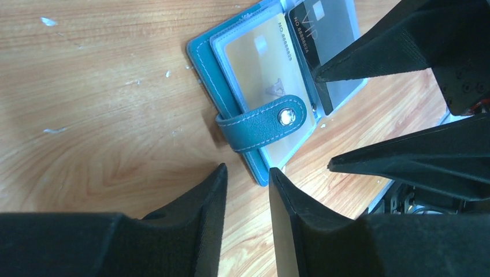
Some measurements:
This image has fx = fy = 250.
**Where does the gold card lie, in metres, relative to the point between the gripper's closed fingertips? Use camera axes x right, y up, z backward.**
(0.007, 0.069, 0.002)

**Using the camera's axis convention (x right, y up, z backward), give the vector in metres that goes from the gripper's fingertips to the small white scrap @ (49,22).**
(-0.073, 0.062, 0.059)

